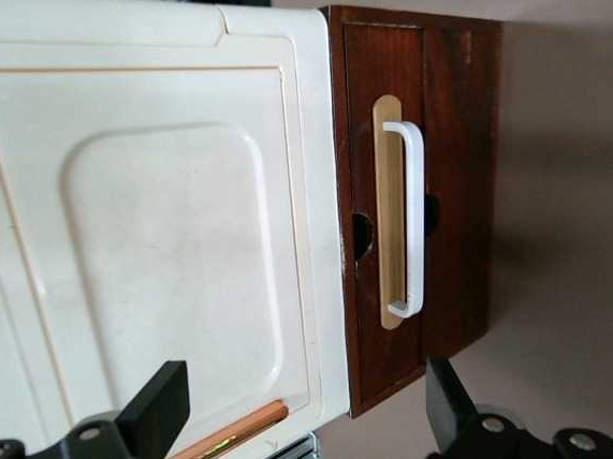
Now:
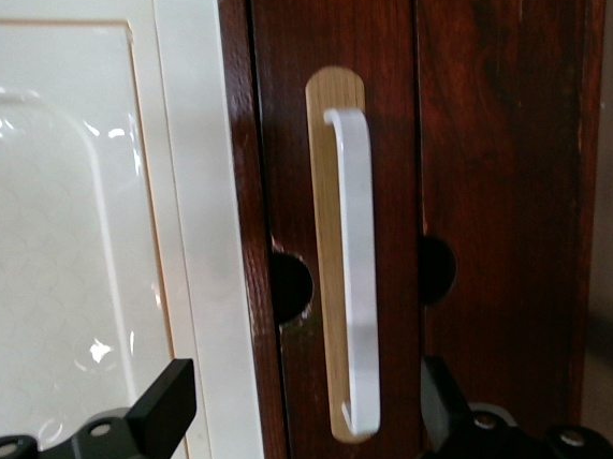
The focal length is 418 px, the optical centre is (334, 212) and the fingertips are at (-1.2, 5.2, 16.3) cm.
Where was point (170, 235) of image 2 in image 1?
[300, 208]
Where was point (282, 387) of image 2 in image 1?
[357, 301]
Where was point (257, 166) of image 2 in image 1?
[348, 159]
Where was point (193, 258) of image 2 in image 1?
[312, 223]
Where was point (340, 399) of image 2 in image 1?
[388, 302]
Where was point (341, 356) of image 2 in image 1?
[390, 275]
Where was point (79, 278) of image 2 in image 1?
[245, 245]
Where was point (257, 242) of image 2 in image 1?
[347, 209]
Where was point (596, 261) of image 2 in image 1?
[496, 202]
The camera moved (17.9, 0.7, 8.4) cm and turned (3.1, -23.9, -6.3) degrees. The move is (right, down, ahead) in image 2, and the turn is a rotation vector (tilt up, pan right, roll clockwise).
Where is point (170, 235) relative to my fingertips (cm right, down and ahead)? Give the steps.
Same point in image 1: (300, 208)
Lens distortion: small
Without the rotation = (300, 208) rotated by (-3.1, 23.9, 6.3) degrees = (479, 238)
Shift in x = 479 − 170 = 309 px
Pixels from centre = 479 − 334 = 145 px
Depth = (focal length × move right − pixels from centre × move ahead) / shift = (418 × 17.9 − 145 × 8.4) / 309 = (7482.2 − 1218) / 309 = 6264.2 / 309 = 20.3 cm
Right of the camera = (x − centre x) × depth / focal length = (170 − 334) × 20.3 / 418 = -8.0 cm
Down from the camera = (y − centre y) × depth / focal length = (235 − 212) × 20.3 / 418 = 1.1 cm
Offset = (right, down, depth) − fingertips = (-8.0, 1.1, 20.3) − (-1.2, 5.2, 16.3) = (-6.8, -4.1, 4.0) cm
If I closed now, would that point be between the fingertips? no
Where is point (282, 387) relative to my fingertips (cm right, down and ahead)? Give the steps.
Same point in image 1: (357, 301)
Lens distortion: small
Without the rotation = (357, 301) rotated by (-3.1, 23.9, 6.3) degrees = (535, 350)
Shift in x = 535 − 282 = 253 px
Pixels from centre = 535 − 334 = 201 px
Depth = (focal length × move right − pixels from centre × move ahead) / shift = (418 × 17.9 − 201 × 8.4) / 253 = (7482.2 − 1688.4) / 253 = 5793.8 / 253 = 22.9 cm
Right of the camera = (x − centre x) × depth / focal length = (282 − 334) × 22.9 / 418 = -2.8 cm
Down from the camera = (y − centre y) × depth / focal length = (387 − 212) × 22.9 / 418 = 9.6 cm
Offset = (right, down, depth) − fingertips = (-2.8, 9.6, 22.9) − (-1.2, 5.2, 16.3) = (-1.6, 4.4, 6.6) cm
If I closed now, would that point be between the fingertips? no
